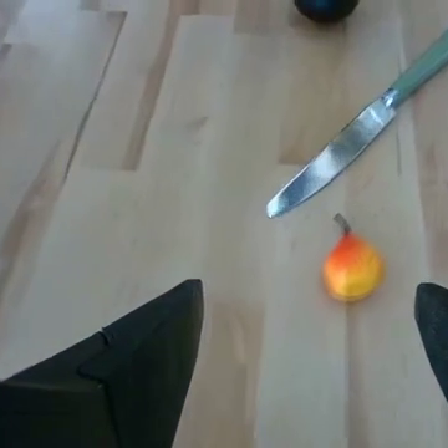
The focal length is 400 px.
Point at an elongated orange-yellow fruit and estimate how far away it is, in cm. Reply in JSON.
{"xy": [352, 265], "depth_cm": 19.7}
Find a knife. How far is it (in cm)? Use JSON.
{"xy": [364, 130], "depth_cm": 26.4}
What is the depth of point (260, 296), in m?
0.216
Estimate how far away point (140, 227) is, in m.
0.235
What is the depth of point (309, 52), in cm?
30.3
